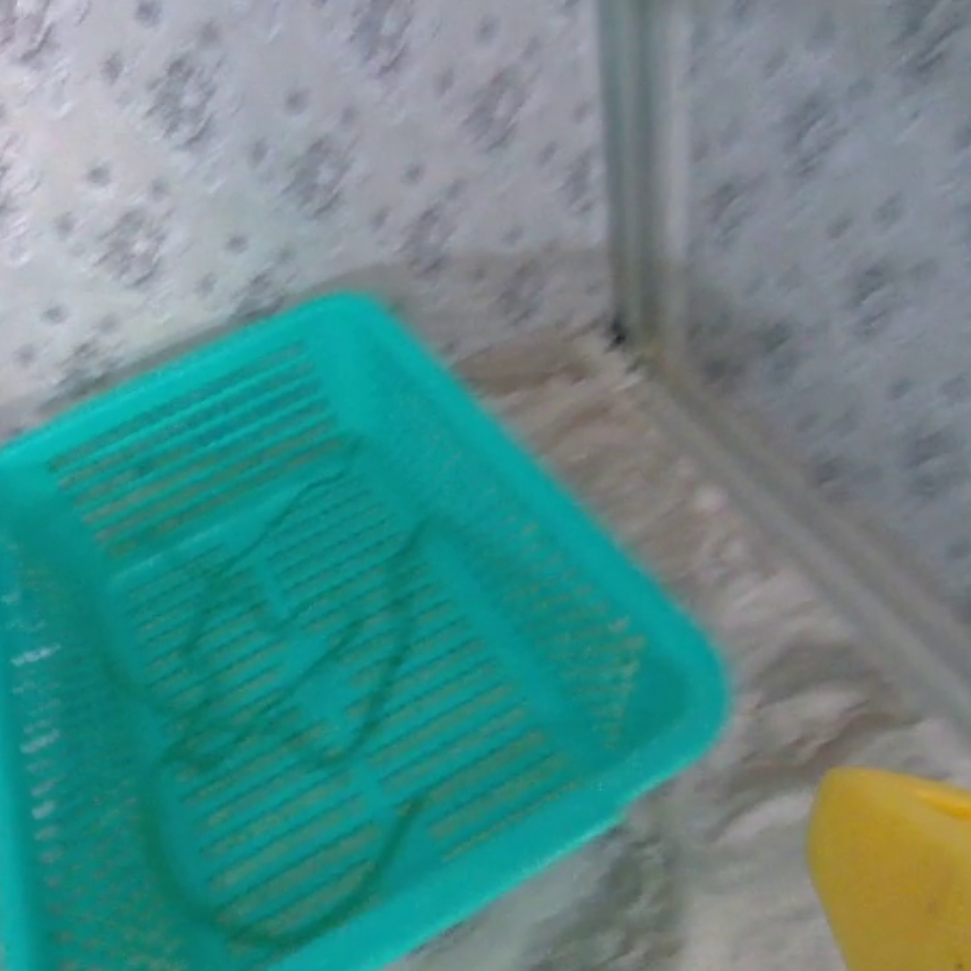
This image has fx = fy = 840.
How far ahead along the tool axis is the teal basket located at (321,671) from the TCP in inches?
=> 11.7 in.
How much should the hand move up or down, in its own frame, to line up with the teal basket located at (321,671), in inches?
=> Down 7.9 in.
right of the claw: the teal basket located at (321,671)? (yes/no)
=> No.
